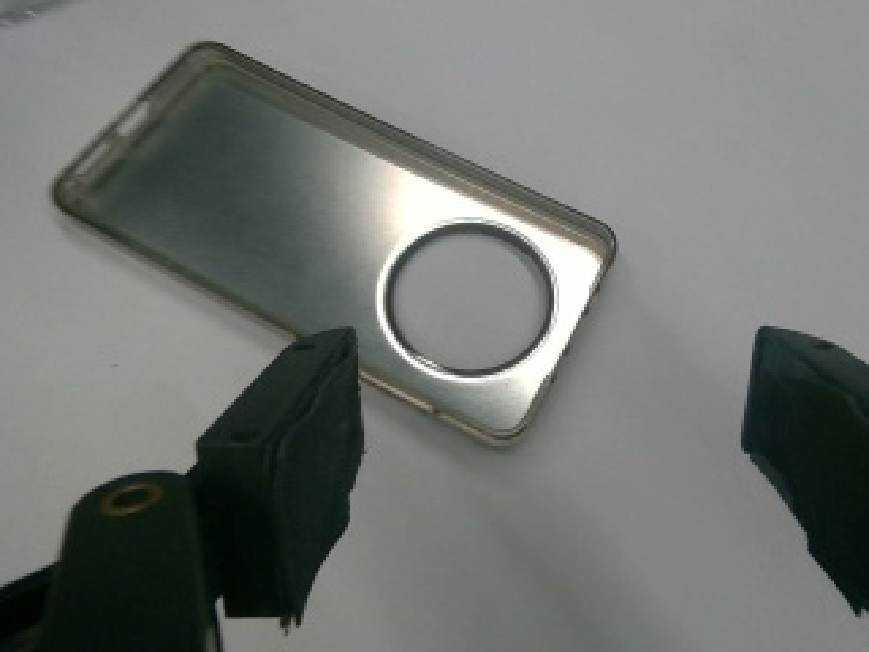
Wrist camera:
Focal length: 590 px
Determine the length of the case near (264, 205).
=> 17.2 cm end to end.
